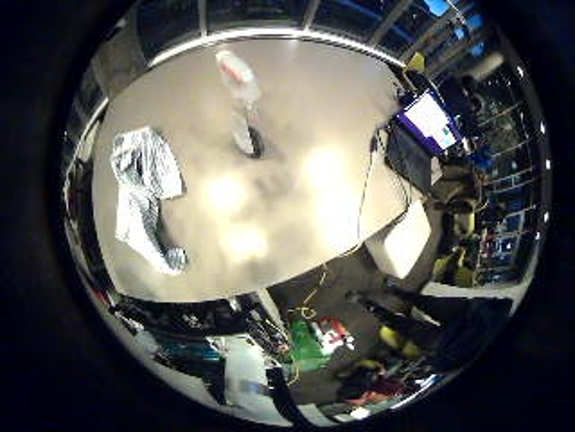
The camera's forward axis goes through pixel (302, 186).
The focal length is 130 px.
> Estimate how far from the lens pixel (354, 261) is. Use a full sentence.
Pixel (354, 261) has a depth from the camera of 110.8 cm.
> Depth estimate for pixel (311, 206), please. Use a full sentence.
The photo places pixel (311, 206) at a depth of 34.7 cm.
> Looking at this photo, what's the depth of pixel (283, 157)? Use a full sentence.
Along the camera's viewing axis, pixel (283, 157) is 35.3 cm out.
